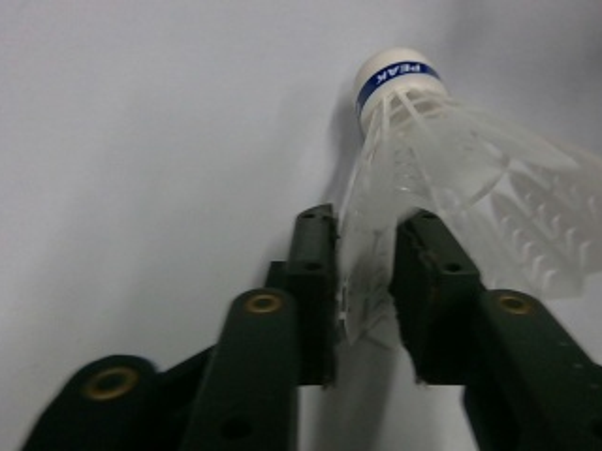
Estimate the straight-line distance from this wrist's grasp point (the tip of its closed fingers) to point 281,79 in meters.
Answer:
0.067

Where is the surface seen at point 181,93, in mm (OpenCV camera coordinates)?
(-39, -43, 136)

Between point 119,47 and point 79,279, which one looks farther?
point 119,47

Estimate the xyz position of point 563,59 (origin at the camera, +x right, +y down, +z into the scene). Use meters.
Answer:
(0.097, -0.061, 0.143)

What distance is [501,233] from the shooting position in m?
0.099

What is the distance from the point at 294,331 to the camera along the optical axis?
0.061m

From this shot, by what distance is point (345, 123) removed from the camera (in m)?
0.131

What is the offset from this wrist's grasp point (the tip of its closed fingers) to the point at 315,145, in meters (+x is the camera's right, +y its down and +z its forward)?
(-0.012, -0.033, 0.015)

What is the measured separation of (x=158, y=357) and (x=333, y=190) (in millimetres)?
65

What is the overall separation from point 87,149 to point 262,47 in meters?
0.067

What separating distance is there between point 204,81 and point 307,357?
10.3 cm

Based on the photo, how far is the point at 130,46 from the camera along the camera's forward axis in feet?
0.474

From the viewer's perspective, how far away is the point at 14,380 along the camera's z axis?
100 mm

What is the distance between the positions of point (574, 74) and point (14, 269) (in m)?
0.189

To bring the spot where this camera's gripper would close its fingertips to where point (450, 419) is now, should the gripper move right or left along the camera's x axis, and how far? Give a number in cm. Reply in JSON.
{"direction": "right", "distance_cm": 1.9}

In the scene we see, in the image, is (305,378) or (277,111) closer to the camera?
(305,378)

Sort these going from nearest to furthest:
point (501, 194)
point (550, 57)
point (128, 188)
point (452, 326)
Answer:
point (452, 326)
point (501, 194)
point (128, 188)
point (550, 57)

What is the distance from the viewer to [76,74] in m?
0.140

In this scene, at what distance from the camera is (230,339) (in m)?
0.059

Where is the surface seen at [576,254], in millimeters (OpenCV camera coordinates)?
(70, 7, 99)

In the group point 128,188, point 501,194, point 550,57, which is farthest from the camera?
point 550,57

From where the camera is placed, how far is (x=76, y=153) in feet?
0.416

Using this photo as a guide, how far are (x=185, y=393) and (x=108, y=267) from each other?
6.1cm

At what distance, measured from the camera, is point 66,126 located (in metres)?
0.131

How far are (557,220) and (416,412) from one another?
60 millimetres

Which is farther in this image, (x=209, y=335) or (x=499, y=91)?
(x=499, y=91)

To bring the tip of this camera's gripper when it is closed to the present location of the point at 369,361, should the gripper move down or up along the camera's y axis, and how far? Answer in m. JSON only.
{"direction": "down", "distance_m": 0.026}
